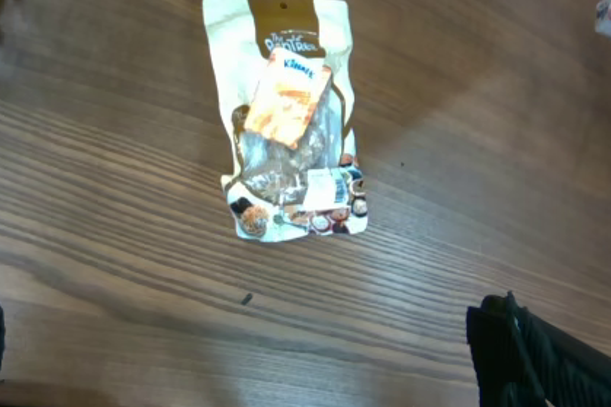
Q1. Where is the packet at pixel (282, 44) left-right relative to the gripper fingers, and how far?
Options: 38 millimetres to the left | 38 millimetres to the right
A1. 38 millimetres to the right

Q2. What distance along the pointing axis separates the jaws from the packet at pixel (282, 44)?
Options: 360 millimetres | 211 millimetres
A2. 360 millimetres

